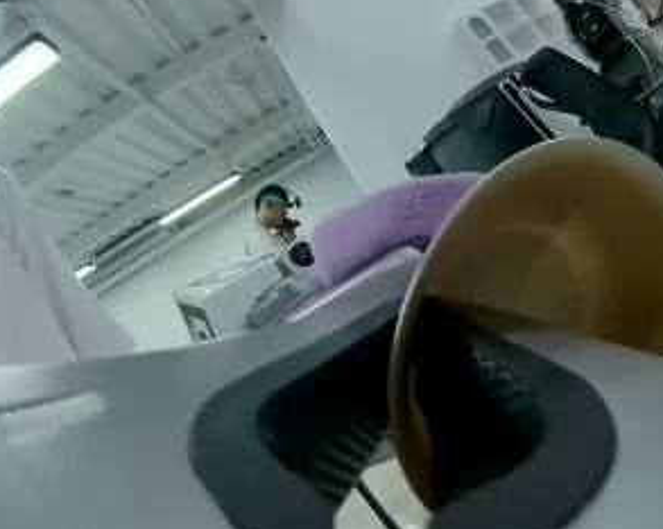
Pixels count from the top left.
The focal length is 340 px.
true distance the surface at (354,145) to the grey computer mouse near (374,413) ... can't see any grey computer mouse
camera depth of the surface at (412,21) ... 2.4 m
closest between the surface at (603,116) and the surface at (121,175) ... the surface at (603,116)
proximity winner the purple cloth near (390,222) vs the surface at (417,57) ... the purple cloth near (390,222)
